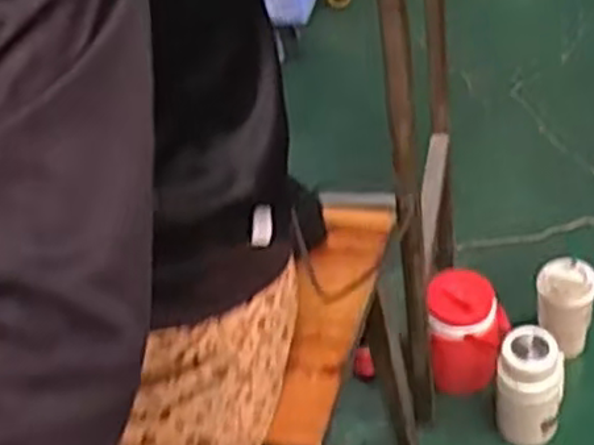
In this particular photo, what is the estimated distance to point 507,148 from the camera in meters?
1.85

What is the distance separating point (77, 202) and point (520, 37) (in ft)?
5.63

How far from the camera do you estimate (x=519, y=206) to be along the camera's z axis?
184.9 centimetres

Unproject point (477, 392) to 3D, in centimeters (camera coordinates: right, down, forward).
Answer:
(30.0, 28.3, 141.8)

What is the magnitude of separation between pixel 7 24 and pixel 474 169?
159.4 centimetres

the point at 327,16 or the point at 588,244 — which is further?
the point at 327,16

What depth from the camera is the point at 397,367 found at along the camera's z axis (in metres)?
1.04

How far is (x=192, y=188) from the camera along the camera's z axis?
611 millimetres

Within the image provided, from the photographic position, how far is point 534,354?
125.8cm

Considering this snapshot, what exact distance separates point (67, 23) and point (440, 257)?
47.05 inches

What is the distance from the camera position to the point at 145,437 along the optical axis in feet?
2.22

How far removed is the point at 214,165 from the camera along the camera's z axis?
618 mm

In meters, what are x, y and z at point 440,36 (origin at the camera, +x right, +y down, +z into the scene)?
(0.215, -0.278, 1.289)

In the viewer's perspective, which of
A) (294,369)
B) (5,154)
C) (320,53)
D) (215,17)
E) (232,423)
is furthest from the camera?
(320,53)

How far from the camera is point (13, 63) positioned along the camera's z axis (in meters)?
0.41

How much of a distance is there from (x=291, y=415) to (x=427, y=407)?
67.1 cm

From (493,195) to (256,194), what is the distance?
1.32 meters

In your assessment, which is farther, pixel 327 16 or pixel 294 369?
pixel 327 16

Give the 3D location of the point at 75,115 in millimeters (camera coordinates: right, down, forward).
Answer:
(-105, -51, 427)

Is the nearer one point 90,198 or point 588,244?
point 90,198

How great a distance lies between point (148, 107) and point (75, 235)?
0.09 metres

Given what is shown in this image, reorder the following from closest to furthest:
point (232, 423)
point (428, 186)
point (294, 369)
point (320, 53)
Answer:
point (232, 423) → point (294, 369) → point (428, 186) → point (320, 53)

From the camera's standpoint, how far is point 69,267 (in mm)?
423
